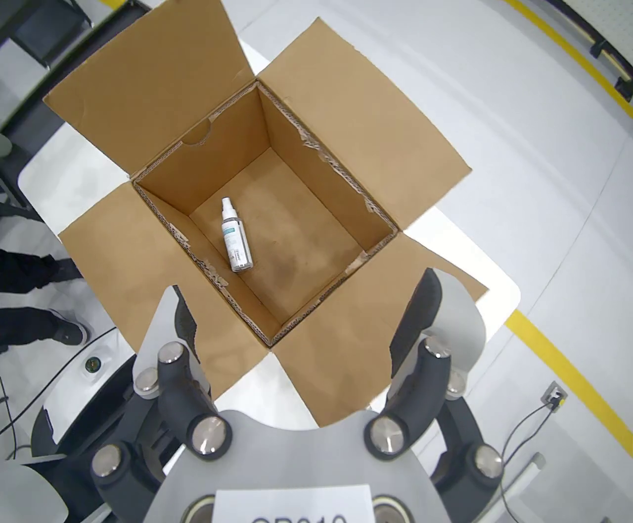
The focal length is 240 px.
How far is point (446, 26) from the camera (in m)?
1.220
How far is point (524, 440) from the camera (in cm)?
99.2
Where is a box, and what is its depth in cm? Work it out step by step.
Pixel: (317, 123)
Opposite edges: (121, 332), (385, 77)
Span in the image = √((385 - 121)² + (332 - 77)²) = 367 px
True span ≈ 47.7 cm
Depth = focal length · true span / span in the image = 240 · 47.7 / 367 = 31.2 cm
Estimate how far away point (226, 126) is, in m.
0.368
